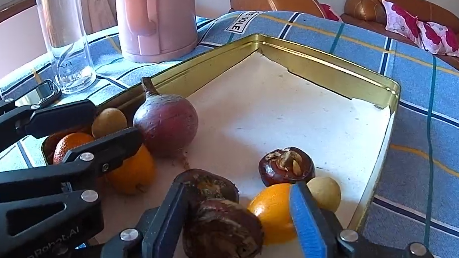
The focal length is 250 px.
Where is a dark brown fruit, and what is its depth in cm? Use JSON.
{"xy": [290, 165], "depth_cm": 16.2}
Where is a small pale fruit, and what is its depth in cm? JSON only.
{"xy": [324, 188], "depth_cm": 14.2}
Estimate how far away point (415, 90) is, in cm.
25.5
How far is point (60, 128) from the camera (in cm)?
12.9
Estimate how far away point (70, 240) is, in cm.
6.4
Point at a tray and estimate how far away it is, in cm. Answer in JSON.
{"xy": [233, 62], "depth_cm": 29.9}
